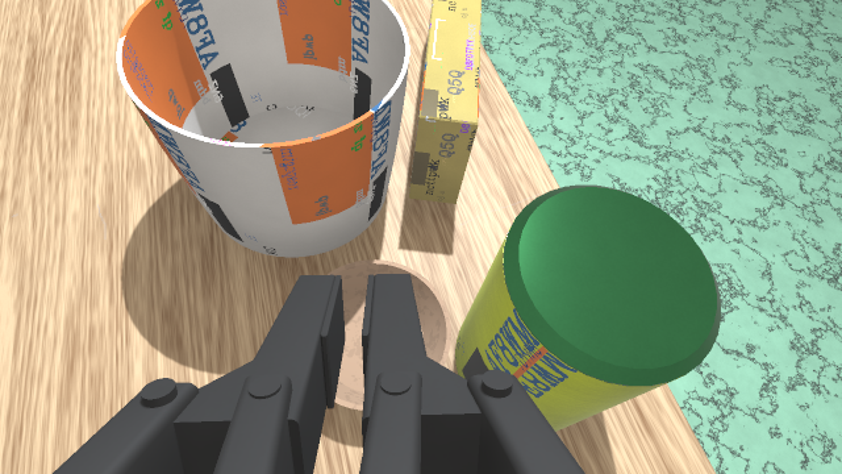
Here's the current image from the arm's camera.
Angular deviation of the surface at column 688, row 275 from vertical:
90°
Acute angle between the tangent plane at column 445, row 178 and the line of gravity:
0°
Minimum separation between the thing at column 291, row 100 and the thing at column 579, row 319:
0.073m
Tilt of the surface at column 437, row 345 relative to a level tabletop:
63°
